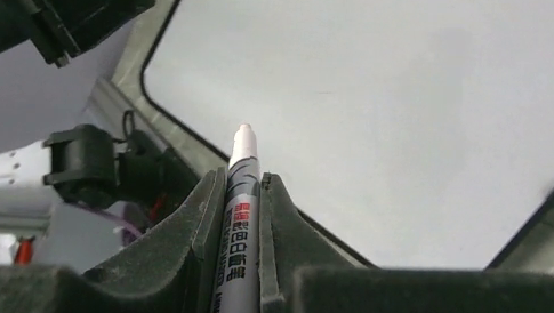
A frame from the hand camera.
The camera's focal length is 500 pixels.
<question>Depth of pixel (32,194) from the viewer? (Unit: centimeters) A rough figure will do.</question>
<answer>I'd estimate 56 cm.</answer>
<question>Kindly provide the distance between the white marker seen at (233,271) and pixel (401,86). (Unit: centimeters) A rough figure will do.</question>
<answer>About 26 cm, straight-line.</answer>
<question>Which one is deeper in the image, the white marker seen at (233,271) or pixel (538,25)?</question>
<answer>Farther: pixel (538,25)</answer>
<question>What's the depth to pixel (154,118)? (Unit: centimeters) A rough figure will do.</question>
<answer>Pixel (154,118) sits about 72 cm away.</answer>
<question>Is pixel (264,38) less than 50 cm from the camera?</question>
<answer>yes</answer>
